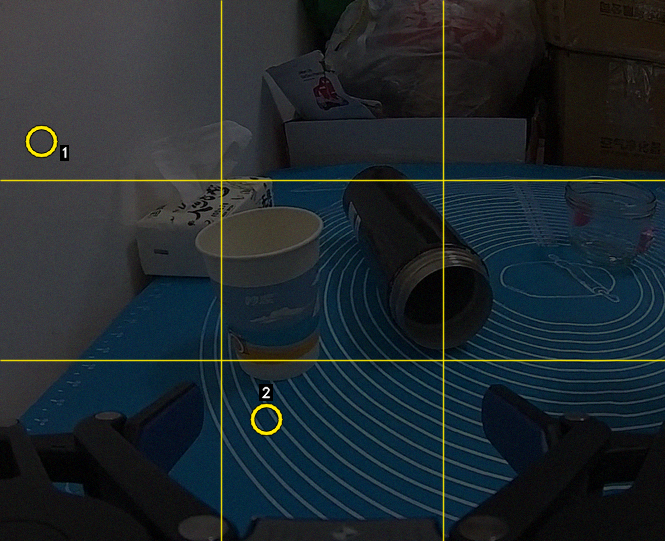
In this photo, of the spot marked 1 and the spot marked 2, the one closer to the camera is the spot marked 2.
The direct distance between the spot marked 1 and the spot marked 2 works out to 25.3 cm.
